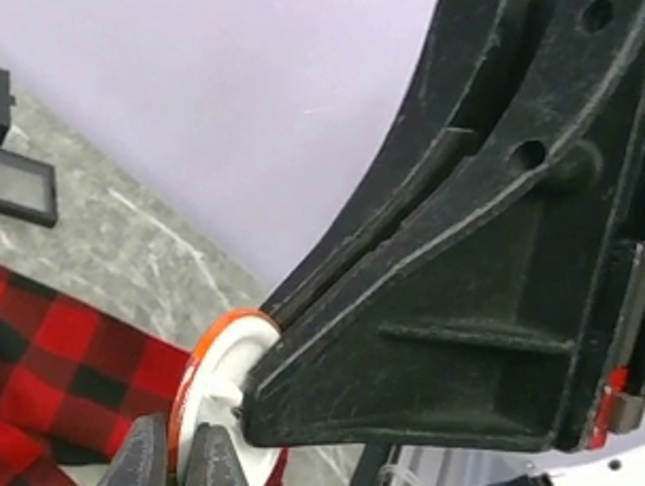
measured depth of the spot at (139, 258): 68.7 cm
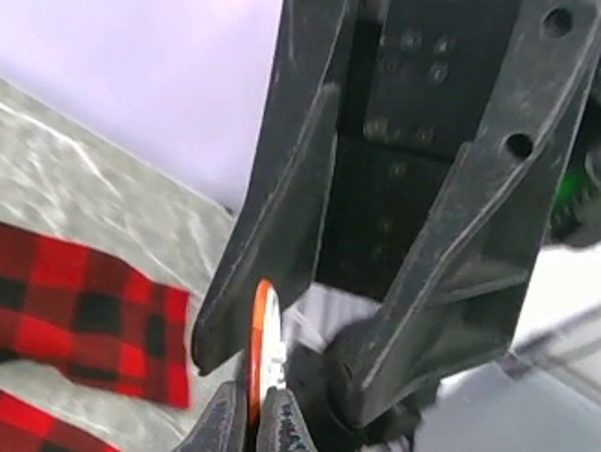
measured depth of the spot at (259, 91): 74.0 cm
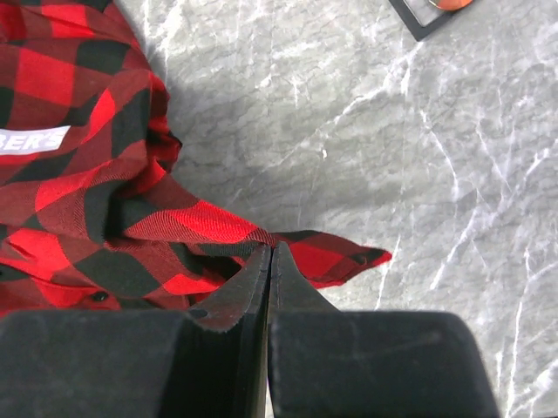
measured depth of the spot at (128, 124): 20.5 cm
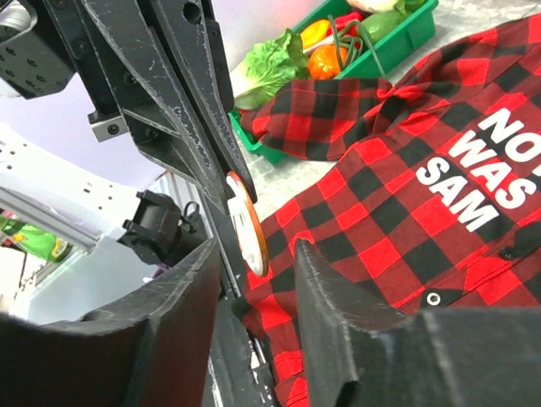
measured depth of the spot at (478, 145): 43.3 cm
